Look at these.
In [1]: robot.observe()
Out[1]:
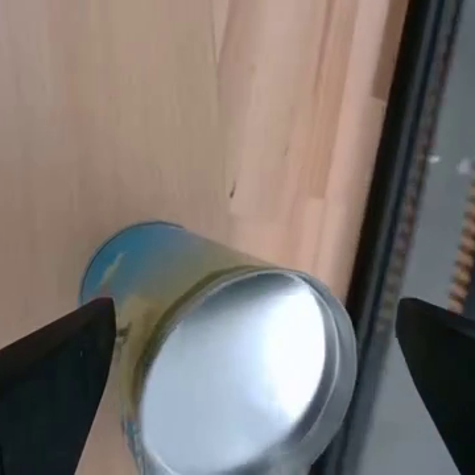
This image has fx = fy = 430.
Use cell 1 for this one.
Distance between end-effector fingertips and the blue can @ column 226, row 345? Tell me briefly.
Looks like 2.6 cm.
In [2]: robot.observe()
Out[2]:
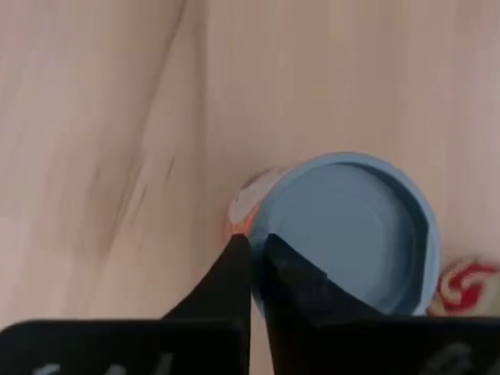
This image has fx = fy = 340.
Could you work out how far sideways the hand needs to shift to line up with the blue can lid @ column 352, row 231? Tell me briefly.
Approximately 3.3 cm to the right.
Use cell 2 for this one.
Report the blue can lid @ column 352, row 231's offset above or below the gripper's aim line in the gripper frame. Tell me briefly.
I'd say 0.2 cm up.
